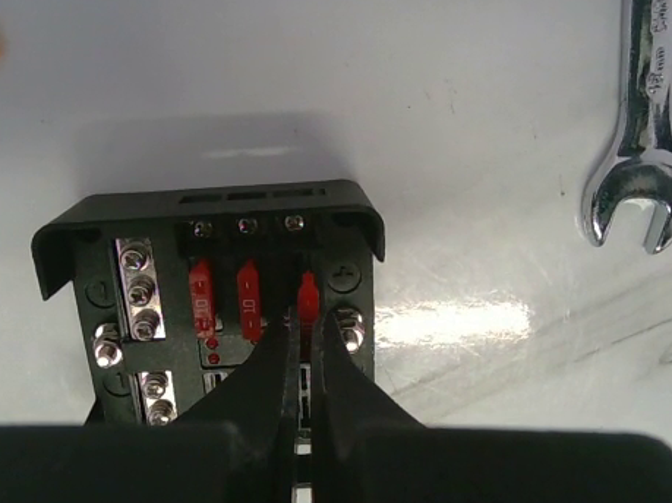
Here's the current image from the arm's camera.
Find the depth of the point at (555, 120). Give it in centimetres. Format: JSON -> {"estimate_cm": 17.3}
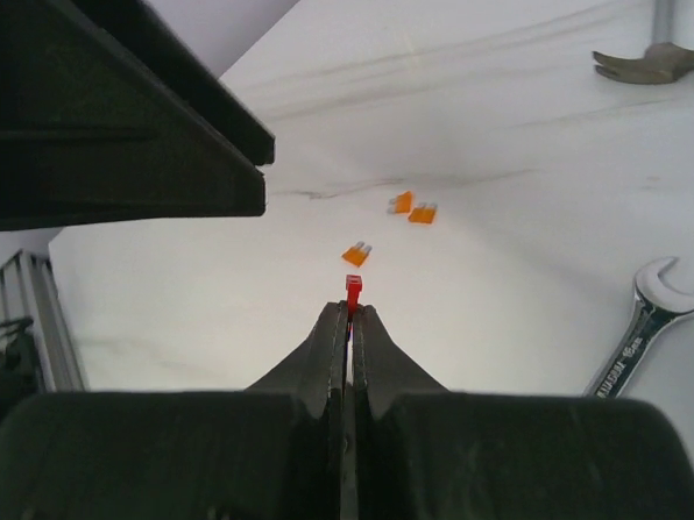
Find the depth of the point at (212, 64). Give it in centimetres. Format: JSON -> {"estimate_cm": 73.0}
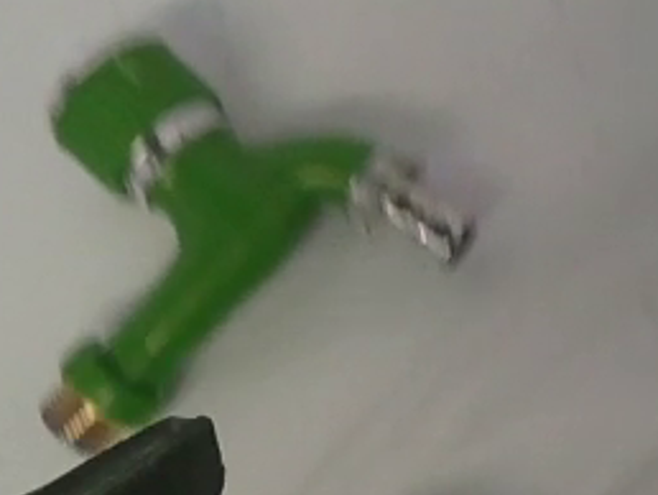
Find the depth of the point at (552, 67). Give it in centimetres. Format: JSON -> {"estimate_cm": 25.8}
